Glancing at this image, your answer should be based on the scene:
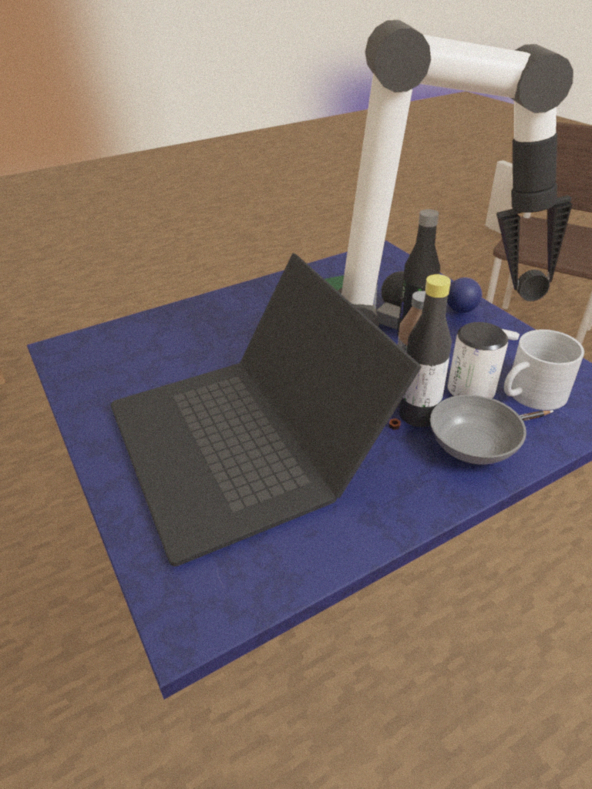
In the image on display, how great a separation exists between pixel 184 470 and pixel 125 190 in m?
3.91

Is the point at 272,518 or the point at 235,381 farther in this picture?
the point at 235,381

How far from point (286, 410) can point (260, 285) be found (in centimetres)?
44.1

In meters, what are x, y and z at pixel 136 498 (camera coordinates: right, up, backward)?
(-0.214, -0.139, -0.781)

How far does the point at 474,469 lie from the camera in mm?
807

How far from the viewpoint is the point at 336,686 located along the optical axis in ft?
4.81

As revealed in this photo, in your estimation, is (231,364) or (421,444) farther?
(231,364)

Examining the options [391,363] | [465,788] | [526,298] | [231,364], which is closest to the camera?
[391,363]

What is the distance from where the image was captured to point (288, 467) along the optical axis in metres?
0.80

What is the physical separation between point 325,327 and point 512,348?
1.302 feet

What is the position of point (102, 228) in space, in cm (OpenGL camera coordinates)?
(-123.4, 105.7, -369.7)

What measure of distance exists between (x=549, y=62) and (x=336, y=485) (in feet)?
1.90

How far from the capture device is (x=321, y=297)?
84.2cm

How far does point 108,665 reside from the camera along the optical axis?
4.994 feet

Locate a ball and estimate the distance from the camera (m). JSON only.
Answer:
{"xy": [464, 295], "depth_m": 1.077}

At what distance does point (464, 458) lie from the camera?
78.1cm

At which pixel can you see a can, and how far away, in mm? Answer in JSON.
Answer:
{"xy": [477, 360], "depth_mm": 858}

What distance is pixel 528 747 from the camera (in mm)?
1349

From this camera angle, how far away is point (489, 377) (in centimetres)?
87.8
